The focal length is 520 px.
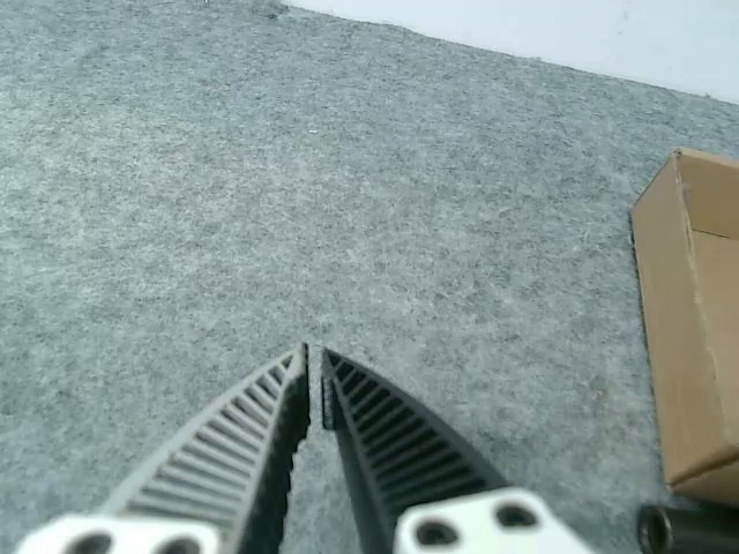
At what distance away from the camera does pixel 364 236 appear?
28.2 cm

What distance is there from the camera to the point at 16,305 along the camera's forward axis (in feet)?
0.778

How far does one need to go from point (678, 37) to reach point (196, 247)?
40.3 centimetres

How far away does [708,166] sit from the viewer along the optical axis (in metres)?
0.290

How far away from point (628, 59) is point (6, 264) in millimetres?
457

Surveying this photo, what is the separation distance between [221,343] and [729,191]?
0.951 ft

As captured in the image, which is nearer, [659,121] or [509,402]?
[509,402]

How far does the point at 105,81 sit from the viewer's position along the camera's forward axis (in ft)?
1.097

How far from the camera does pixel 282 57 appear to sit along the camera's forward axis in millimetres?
368

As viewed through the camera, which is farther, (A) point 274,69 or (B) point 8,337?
(A) point 274,69

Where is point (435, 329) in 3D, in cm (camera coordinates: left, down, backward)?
(-3.3, 2.3, -25.2)

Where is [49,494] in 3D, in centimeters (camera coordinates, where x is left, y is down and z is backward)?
(11.7, 7.8, -19.1)

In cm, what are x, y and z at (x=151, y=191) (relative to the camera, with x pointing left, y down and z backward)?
(11.9, -5.0, -28.6)

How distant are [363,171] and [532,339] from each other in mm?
138

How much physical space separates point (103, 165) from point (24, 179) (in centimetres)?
4.0

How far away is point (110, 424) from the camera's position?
0.209 metres

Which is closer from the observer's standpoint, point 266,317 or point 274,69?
point 266,317

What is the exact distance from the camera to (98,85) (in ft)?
1.087

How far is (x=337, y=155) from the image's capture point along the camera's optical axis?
31.6 cm

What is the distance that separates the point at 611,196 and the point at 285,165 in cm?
19.8

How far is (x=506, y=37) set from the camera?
43.0 cm
